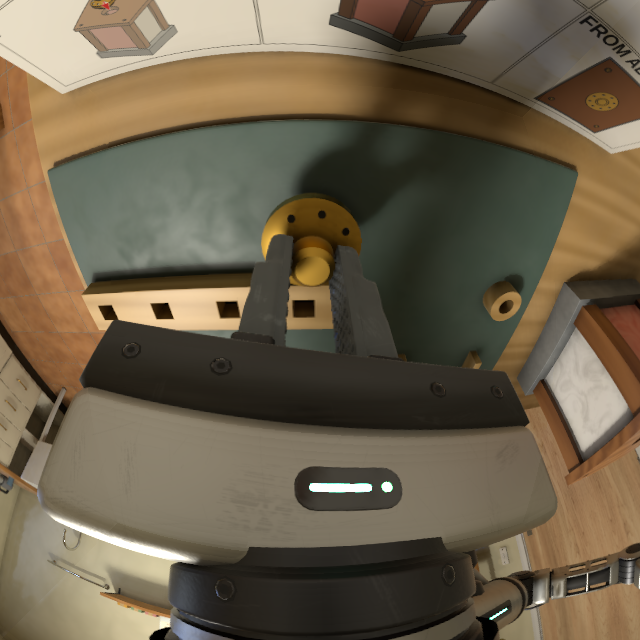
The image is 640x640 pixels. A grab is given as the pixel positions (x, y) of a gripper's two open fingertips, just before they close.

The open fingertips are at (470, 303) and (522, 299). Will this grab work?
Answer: Yes

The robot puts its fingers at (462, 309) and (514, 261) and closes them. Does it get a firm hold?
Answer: No

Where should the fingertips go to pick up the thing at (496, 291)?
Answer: [[476, 315], [522, 278]]

